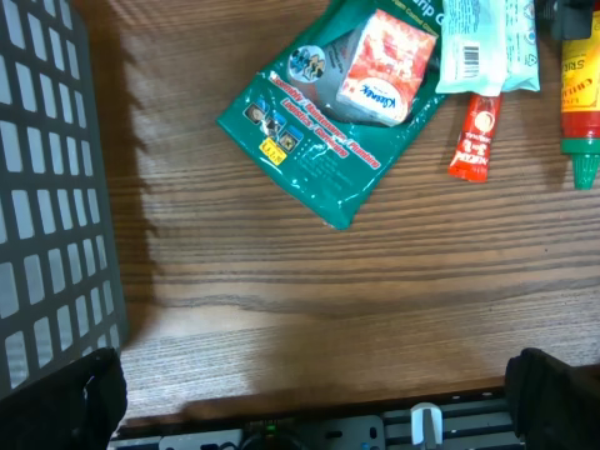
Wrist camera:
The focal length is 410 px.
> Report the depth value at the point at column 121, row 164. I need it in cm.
36.4 cm
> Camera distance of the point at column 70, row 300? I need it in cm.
26.3 cm
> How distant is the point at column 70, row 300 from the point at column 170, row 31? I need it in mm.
233 mm
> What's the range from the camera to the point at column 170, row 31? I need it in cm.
35.1 cm
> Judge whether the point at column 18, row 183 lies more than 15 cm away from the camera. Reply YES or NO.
YES
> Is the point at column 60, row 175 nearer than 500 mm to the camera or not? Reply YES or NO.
YES
